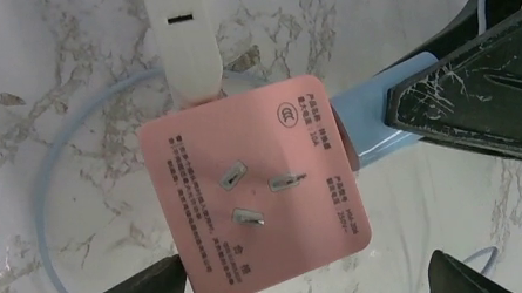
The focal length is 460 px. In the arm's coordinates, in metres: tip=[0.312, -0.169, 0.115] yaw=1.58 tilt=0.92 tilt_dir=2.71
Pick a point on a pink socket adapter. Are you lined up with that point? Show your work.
Pink socket adapter: pixel (252, 177)
Spot straight below the gripper: (305, 265)
Gap right in the image ≈ -0.019 m
Gap up in the image ≈ 0.028 m
Image right, in the arm's axes = (cos(yaw), sin(yaw)) = (cos(1.58), sin(1.58)) = (-0.009, 1.000)
Image up, in the arm's axes = (-sin(yaw), cos(yaw)) = (-1.000, -0.009)
Move = gap right · image right + gap up · image up = -0.019 · (-0.009, 1.000) + 0.028 · (-1.000, -0.009) = (-0.028, -0.019) m
Target = tip + move = (0.312, -0.169) + (-0.028, -0.019) = (0.284, -0.188) m
Length of the move = √((-0.028)² + (-0.019)²) = 0.034 m
Lined up (within 0.02 m)? 0.034 ≥ 0.02, so no
